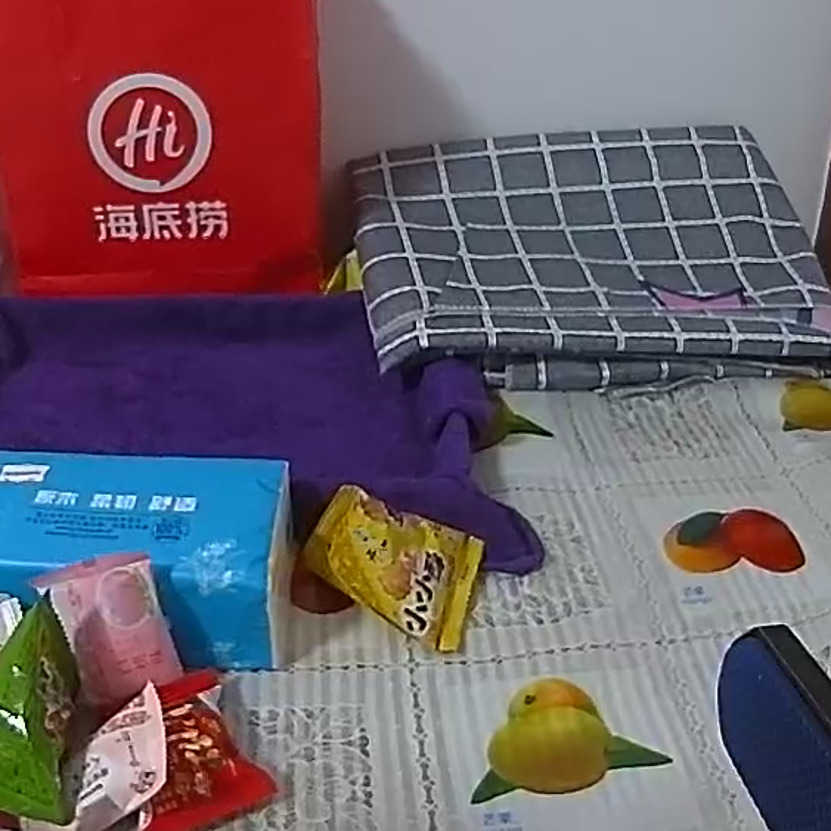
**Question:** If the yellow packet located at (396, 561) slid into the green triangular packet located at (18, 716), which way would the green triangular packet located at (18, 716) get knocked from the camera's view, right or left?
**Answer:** left

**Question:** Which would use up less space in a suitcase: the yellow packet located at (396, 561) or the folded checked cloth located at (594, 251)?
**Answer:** the yellow packet

